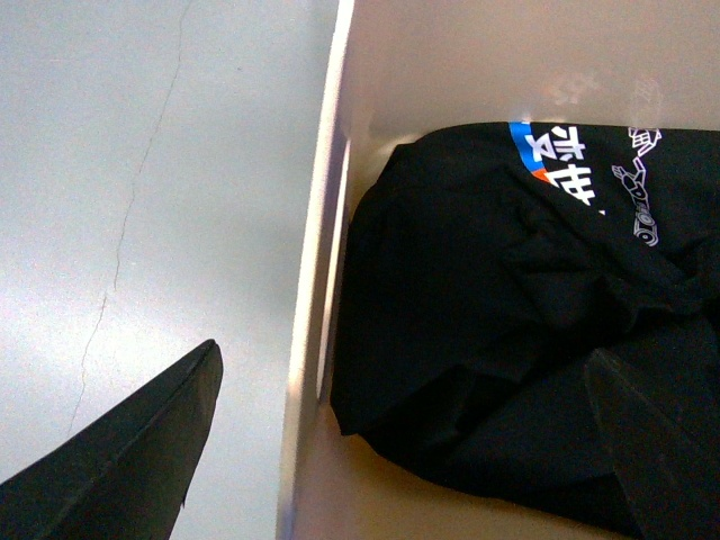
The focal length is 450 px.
Input: In this picture, how far from the camera is the grey floor at (x=113, y=169)?
Output: 324 millimetres
Input: Report the depth value at pixel (x=664, y=510).
Output: 78 millimetres
Input: which one is more distant pixel (x=155, y=406) or pixel (x=550, y=266)
Output: pixel (x=550, y=266)
Input: between pixel (x=434, y=146) and pixel (x=498, y=524) which is further from camera
Output: pixel (x=434, y=146)
Input: distance camera pixel (x=593, y=126)
Output: 279 millimetres
Input: Depth to pixel (x=560, y=269), please.
Output: 277 millimetres
